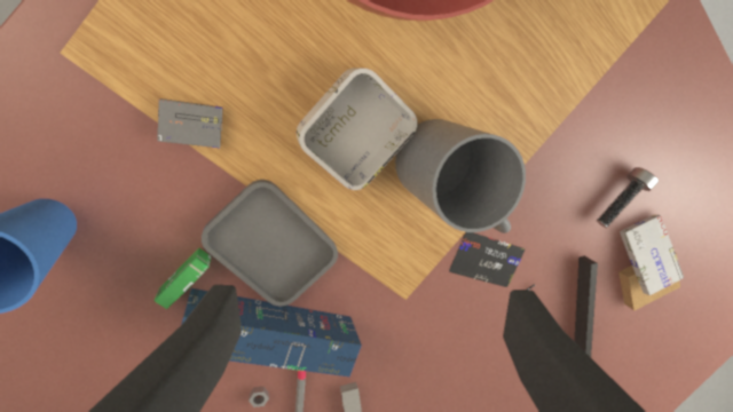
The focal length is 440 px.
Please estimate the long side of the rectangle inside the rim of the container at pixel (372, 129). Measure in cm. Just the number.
9

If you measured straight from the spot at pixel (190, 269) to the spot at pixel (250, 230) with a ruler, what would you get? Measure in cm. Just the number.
7

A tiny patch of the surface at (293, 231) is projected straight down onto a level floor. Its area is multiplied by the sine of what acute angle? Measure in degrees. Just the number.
90

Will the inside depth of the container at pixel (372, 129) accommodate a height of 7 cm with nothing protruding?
no

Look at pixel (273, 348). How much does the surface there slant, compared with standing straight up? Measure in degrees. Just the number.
90

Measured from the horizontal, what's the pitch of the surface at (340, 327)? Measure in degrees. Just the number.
90

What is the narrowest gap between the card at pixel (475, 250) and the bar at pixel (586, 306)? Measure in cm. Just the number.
8

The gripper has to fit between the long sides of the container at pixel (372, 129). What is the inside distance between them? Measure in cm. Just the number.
7

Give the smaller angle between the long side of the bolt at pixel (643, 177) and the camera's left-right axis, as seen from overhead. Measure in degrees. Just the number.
49

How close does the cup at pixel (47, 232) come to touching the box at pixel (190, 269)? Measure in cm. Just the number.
9

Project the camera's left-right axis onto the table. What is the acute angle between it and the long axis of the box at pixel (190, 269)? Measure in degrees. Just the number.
43

